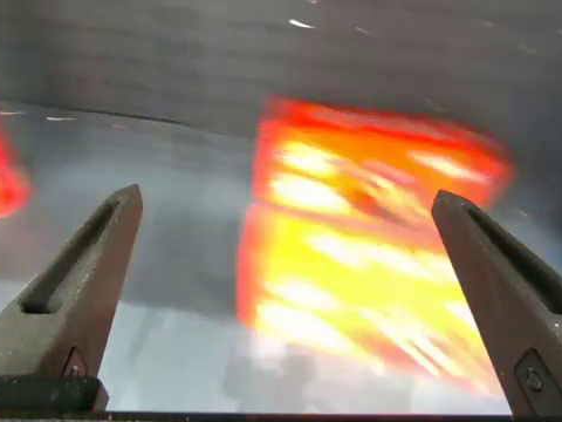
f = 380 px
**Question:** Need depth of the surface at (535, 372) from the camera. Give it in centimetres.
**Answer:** 7.9

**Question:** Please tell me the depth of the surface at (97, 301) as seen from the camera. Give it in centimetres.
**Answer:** 8.6

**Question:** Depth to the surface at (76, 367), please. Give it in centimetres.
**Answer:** 7.5

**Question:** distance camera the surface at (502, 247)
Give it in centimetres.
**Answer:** 9.5

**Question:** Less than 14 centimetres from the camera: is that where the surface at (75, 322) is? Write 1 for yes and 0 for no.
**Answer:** 1

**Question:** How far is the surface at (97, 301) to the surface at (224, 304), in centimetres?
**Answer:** 22.4

